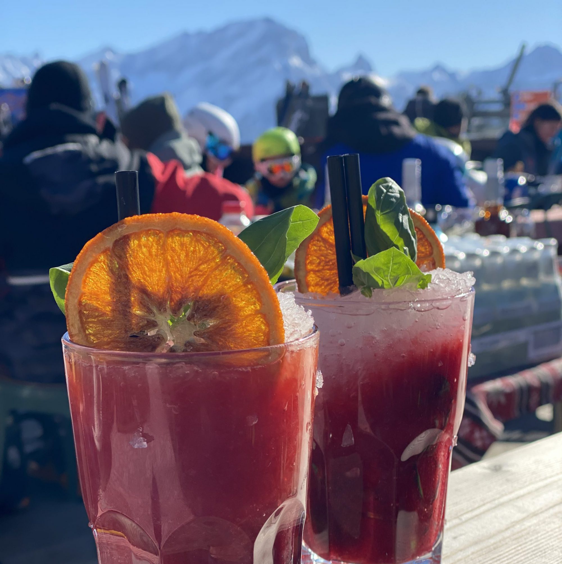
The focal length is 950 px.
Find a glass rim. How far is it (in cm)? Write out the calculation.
Pixel: (189, 354)
Opposite edges: (62, 346), (317, 337)
Size in the image = √((317 - 62)² + (346 - 337)²) = 255 px
Real size ≈ 8.9 cm
Depth = focal length × real size / size in the image = 950 × 8.9 / 255 = 33.2 cm
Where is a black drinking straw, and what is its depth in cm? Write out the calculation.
Pixel: (340, 221)
Opposite edges: (334, 156), (346, 292)
Size in the image = √((346 - 334)² + (292 - 156)²) = 137 px
Real size ≈ 5.5 cm
Depth = focal length × real size / size in the image = 950 × 5.5 / 137 = 38.1 cm
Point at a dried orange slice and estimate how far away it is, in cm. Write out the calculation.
Pixel: (170, 289)
Opposite edges: (68, 281), (276, 298)
Size in the image = √((276 - 68)² + (298 - 281)²) = 209 px
Real size ≈ 7.4 cm
Depth = focal length × real size / size in the image = 950 × 7.4 / 209 = 33.6 cm
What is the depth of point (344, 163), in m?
0.38
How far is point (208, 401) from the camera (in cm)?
33.5
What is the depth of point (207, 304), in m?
0.34
